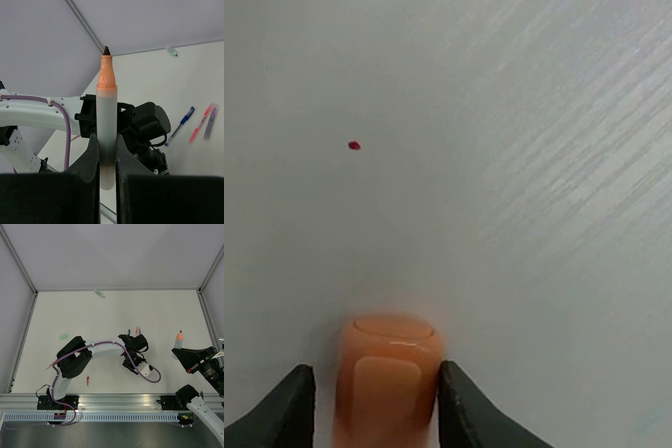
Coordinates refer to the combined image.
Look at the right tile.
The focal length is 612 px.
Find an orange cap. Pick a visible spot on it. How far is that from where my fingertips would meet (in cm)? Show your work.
Where the fingertips would meet: pixel (372, 377), depth ≈ 14.9 cm
Orange cap: pixel (386, 423), depth ≈ 13.7 cm
Forward = object depth - fingertip depth = 13.7 - 14.9 = -1.2 cm
Right of the fingertips ≈ 0.3 cm
Down from the fingertips ≈ 0.9 cm
Straight-line distance = sqrt(forward^2 + right^2 + down^2) = sqrt((-1.2)^2 + 0.3^2 + 0.9^2) = 1.5 cm
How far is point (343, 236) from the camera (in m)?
0.14
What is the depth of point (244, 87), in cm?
12.7
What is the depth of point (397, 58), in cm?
12.4
